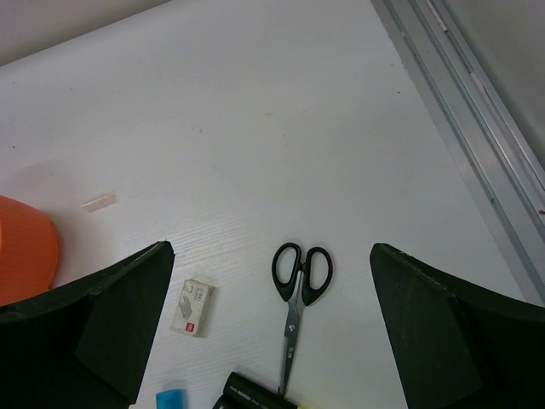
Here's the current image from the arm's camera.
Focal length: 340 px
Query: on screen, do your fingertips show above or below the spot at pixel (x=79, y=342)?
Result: The fingertips appear above the spot at pixel (x=79, y=342) in the image.
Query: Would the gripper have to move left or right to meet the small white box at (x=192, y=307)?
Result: The small white box at (x=192, y=307)? left.
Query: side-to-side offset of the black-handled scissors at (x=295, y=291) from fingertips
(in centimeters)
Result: 2.7 centimeters right or so.
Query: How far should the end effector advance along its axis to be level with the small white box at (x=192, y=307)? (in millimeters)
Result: That'd be 67 millimeters.
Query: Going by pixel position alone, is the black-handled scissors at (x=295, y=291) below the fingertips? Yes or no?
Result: Yes.
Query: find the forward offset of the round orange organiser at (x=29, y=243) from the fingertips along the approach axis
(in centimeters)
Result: 11.7 centimeters more.
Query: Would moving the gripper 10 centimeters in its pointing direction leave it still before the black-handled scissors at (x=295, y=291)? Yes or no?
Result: No
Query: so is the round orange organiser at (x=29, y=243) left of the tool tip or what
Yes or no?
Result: Yes
